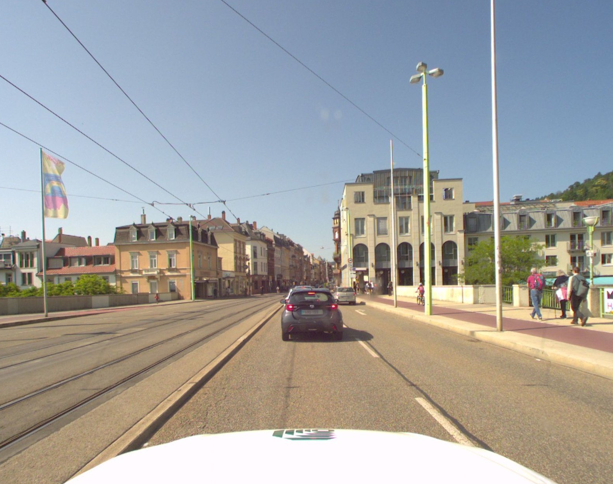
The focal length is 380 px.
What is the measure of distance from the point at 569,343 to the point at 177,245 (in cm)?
5009

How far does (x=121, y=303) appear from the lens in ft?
122

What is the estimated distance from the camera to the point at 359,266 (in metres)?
49.7

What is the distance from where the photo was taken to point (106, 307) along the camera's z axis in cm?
3478

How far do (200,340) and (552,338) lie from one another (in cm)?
888

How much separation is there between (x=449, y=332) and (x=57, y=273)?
58388 mm

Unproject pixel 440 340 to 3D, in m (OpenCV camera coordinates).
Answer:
(3.60, 2.66, 10.10)

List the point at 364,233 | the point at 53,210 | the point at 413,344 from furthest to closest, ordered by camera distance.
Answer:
the point at 364,233, the point at 53,210, the point at 413,344

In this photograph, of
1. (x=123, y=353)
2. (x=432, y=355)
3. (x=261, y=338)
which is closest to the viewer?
(x=432, y=355)

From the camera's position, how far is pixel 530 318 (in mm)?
13425

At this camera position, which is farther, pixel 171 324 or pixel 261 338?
pixel 171 324

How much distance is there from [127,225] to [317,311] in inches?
2113

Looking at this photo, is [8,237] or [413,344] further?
[8,237]

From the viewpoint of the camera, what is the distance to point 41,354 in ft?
28.2

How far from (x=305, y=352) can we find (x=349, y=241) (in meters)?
41.8

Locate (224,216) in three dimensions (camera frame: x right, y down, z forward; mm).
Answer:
(-16783, -4919, 77182)

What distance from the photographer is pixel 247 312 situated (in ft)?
73.9

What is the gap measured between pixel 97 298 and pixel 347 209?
2878 cm

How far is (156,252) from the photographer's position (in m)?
52.5

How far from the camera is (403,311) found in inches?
741

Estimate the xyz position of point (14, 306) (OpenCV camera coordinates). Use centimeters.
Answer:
(-1971, 428, 2474)

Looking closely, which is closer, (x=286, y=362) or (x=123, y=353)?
(x=286, y=362)

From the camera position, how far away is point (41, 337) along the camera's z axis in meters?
12.8
